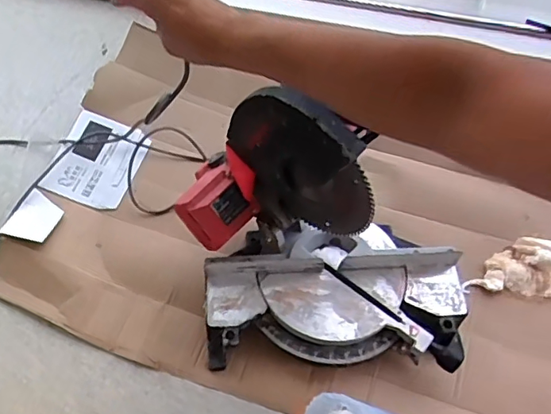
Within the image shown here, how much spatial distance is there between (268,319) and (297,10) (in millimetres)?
768

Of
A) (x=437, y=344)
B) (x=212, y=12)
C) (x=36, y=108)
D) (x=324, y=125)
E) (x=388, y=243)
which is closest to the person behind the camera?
(x=212, y=12)

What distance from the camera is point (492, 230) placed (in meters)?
1.027

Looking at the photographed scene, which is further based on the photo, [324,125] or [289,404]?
[289,404]

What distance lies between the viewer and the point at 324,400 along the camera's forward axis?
2.531ft

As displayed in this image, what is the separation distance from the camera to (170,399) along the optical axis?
0.866m

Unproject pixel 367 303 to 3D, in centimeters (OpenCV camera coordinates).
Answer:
(15.3, 16.2, 88.1)

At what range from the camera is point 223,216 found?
855mm

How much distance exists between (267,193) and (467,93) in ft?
1.521

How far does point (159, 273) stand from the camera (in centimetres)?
98.3

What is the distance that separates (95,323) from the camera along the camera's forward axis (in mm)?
924

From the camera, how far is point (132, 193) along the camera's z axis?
105.3 cm

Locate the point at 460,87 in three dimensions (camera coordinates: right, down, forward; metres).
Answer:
(0.139, -0.090, 0.414)

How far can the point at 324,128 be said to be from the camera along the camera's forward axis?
65.0cm

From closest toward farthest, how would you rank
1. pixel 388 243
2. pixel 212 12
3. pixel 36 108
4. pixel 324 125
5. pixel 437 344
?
pixel 212 12
pixel 324 125
pixel 437 344
pixel 388 243
pixel 36 108

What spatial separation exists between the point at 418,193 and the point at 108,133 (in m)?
0.646

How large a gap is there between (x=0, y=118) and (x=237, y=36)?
2.828ft

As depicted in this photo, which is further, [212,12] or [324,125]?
[324,125]

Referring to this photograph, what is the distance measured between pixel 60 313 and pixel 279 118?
0.553 meters

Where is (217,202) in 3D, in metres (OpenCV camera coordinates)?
(-0.094, -0.007, 0.848)

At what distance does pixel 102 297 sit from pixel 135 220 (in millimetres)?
173

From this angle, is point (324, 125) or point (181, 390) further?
point (181, 390)

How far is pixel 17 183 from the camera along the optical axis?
1.069m
